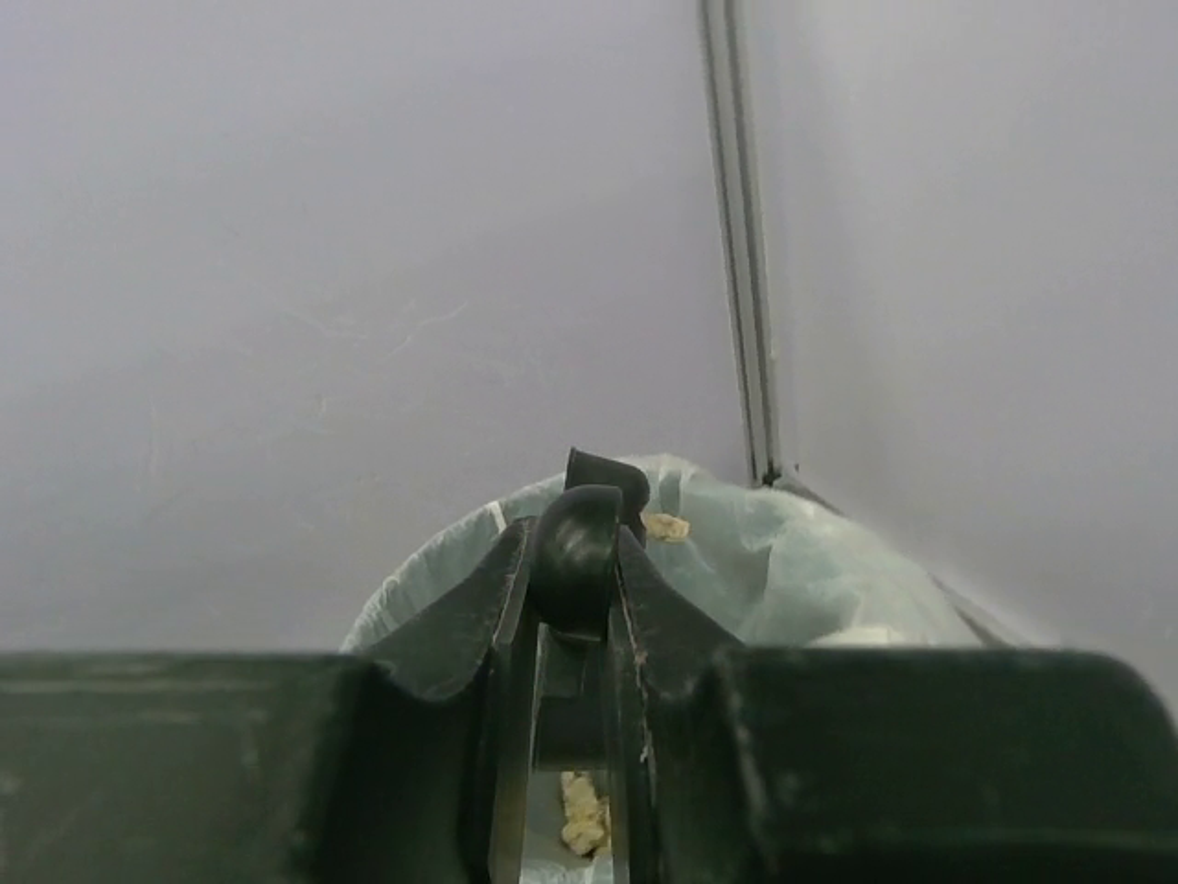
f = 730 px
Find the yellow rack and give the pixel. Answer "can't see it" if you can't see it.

can't see it

